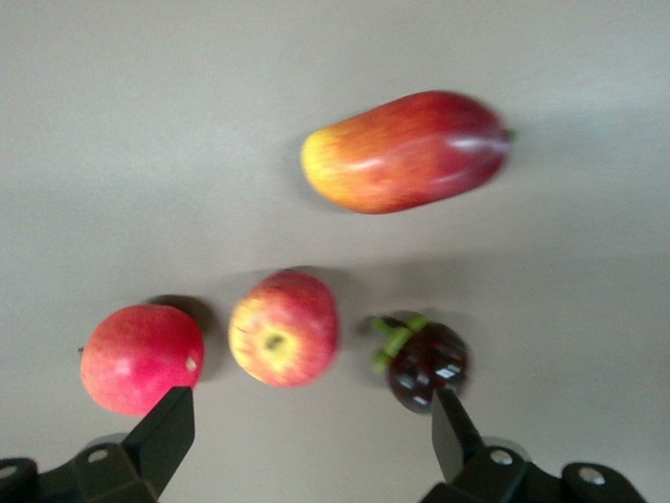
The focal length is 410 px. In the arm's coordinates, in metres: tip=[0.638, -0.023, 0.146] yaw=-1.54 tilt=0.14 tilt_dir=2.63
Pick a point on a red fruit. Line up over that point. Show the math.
Red fruit: pixel (142, 357)
Going straight down, the gripper lands at: (332, 325)
Offset right in the image ≈ -0.120 m
Offset up in the image ≈ -0.019 m
Image right, in the arm's axes = (cos(yaw), sin(yaw)) = (cos(-1.54), sin(-1.54)) = (0.031, -1.000)
Image up, in the arm's axes = (-sin(yaw), cos(yaw)) = (1.000, 0.031)
Move = offset right · image right + offset up · image up = -0.120 · (0.031, -1.000) + (-0.019) · (1.000, 0.031) = (-0.023, 0.119) m
Goal = tip + move = (0.638, -0.023) + (-0.023, 0.119) = (0.615, 0.096) m
Length of the move = √((-0.023)² + 0.119²) = 0.121 m
Lined up to begin with (within 0.02 m)? 0.121 ≥ 0.02, so no
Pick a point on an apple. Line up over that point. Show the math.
Apple: pixel (284, 329)
Going straight down, the gripper lands at: (332, 325)
Offset right in the image ≈ -0.028 m
Offset up in the image ≈ 0.001 m
Image right, in the arm's axes = (cos(yaw), sin(yaw)) = (cos(-1.54), sin(-1.54)) = (0.031, -1.000)
Image up, in the arm's axes = (-sin(yaw), cos(yaw)) = (1.000, 0.031)
Move = offset right · image right + offset up · image up = -0.028 · (0.031, -1.000) + 0.001 · (1.000, 0.031) = (0.000, 0.028) m
Goal = tip + move = (0.638, -0.023) + (0.000, 0.028) = (0.638, 0.005) m
Length of the move = √(0.000² + 0.028²) = 0.028 m
Lined up to begin with (within 0.02 m)? 0.028 ≥ 0.02, so no
